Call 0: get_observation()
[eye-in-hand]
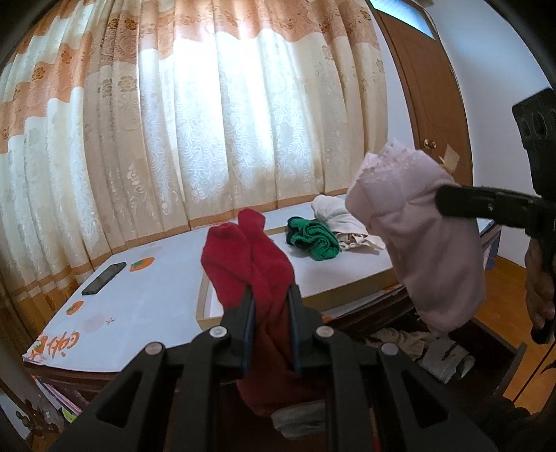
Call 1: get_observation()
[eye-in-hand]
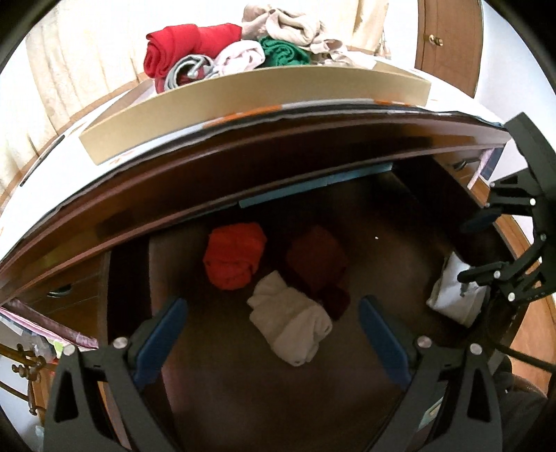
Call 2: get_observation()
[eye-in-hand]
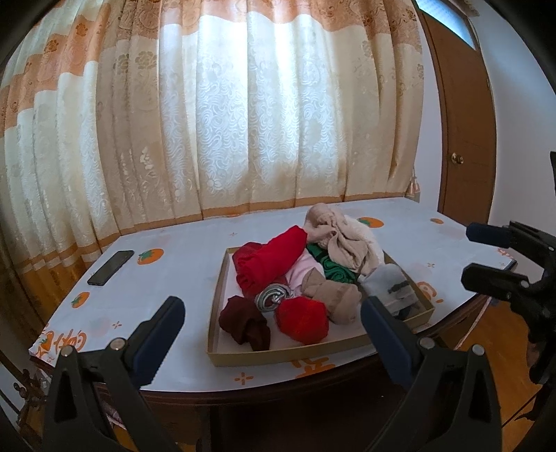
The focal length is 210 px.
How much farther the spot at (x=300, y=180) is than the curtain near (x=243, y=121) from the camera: 5 inches.
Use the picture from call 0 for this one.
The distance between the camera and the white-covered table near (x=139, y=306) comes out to 11 inches.
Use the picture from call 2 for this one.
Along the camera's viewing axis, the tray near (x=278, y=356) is 8 inches out.
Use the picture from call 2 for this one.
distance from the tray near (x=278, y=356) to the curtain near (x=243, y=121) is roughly 23 inches
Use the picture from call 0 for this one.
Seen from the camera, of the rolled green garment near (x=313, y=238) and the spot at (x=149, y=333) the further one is the rolled green garment near (x=313, y=238).
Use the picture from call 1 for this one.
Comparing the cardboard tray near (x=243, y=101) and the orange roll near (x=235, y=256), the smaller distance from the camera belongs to the cardboard tray.
